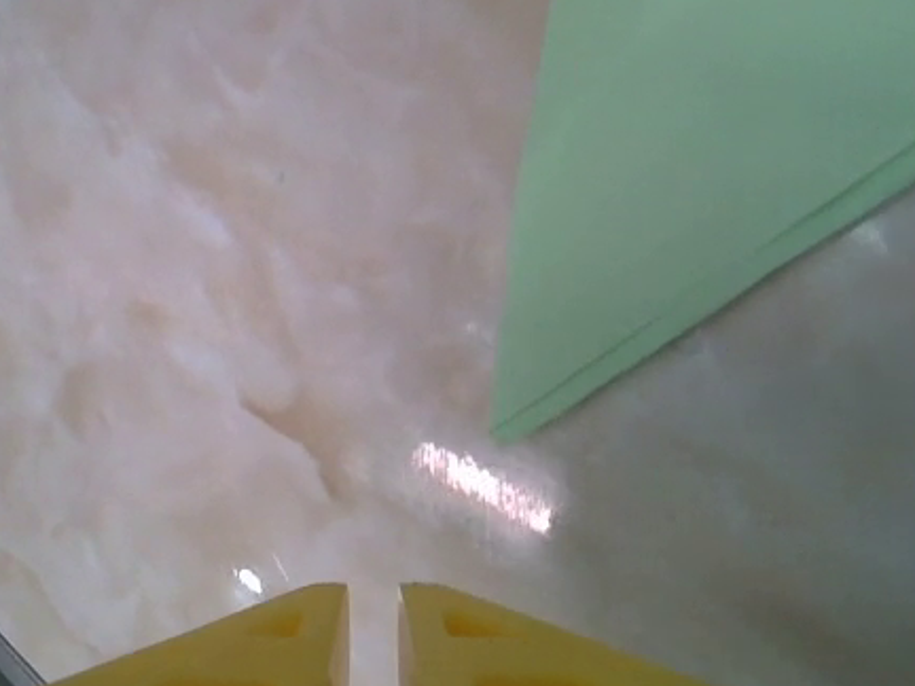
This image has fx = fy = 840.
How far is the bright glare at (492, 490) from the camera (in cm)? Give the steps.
Real size ≈ 2.2 cm
Edges: (419, 447), (551, 526)
Apparent size = √((551 - 419)² + (526 - 447)²) = 154 px
Distance from the camera = focal length × real size / apparent size = 840 × 2.2 / 154 = 12.0 cm
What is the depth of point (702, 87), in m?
0.095
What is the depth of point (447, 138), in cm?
11.6
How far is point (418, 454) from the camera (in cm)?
12.1
